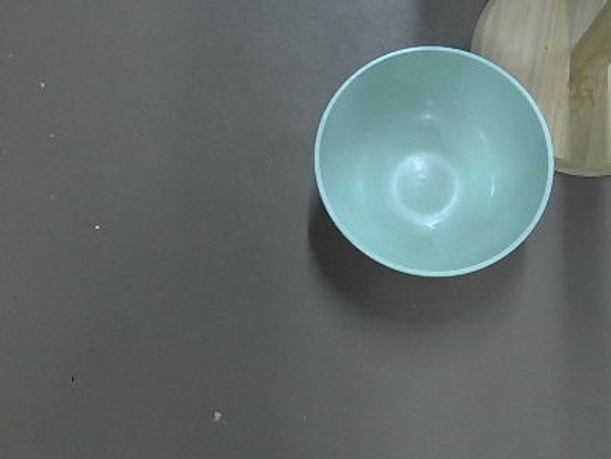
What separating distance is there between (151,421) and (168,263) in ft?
0.31

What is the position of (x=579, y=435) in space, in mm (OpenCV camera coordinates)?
(164, 124, 414)

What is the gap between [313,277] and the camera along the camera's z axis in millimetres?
442

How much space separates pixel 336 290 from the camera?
1.441 ft

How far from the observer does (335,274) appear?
1.447 feet

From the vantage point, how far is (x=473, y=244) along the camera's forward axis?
1.341 ft

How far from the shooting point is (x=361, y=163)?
431 millimetres

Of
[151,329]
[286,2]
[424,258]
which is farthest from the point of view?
[286,2]

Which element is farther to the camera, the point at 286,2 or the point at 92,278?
the point at 286,2

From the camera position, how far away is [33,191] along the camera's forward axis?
1.517ft

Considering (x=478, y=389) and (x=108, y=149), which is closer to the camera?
(x=478, y=389)

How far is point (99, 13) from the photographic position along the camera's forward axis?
48.4 cm

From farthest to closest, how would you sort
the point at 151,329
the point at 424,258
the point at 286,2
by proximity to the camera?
the point at 286,2 > the point at 151,329 > the point at 424,258

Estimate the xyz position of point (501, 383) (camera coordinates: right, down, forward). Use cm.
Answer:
(11.9, 9.3, 42.2)

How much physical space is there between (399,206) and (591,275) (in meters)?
0.13

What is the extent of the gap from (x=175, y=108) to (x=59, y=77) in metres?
0.08

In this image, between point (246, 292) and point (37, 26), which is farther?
point (37, 26)

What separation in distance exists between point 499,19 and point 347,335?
22.8 cm

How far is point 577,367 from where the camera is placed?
42.1 centimetres

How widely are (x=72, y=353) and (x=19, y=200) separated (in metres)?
0.10

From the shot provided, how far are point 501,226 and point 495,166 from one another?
4.2 cm

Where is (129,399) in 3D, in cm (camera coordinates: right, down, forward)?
(-10.4, 10.2, 43.4)

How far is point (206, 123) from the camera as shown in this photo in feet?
1.53
